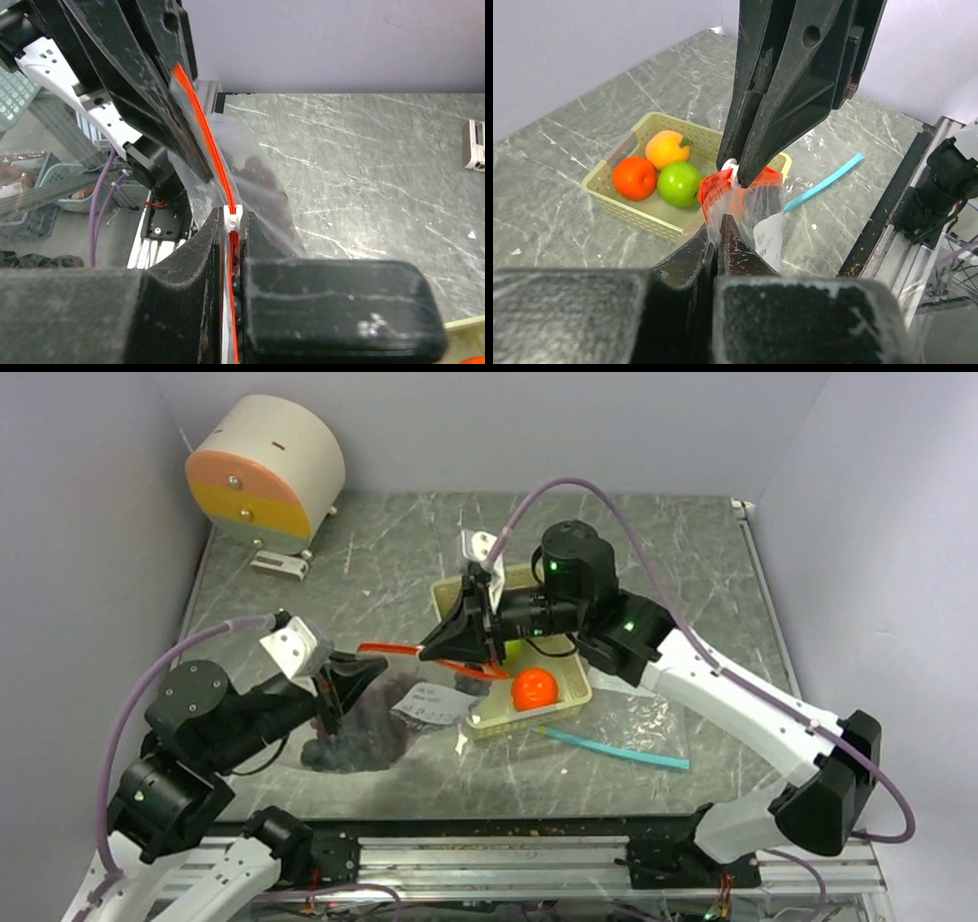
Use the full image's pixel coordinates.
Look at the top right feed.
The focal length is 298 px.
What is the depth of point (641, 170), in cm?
51.2
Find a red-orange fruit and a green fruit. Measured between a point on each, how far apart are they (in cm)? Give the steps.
Red-orange fruit: pixel (635, 177), depth ≈ 50.2 cm
Green fruit: pixel (679, 183), depth ≈ 49.5 cm
Offset in the image plane ≈ 7.8 cm
Depth offset = 50.2 - 49.5 = 0.7 cm
Distance = √(offset in the image plane² + depth offset²) = √(7.8² + 0.7²) = 7.8 cm
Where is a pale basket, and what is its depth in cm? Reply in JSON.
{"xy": [629, 208], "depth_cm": 44.3}
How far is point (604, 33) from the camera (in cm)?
69.3
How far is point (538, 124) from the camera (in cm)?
66.4
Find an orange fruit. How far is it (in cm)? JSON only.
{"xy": [667, 147], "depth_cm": 53.3}
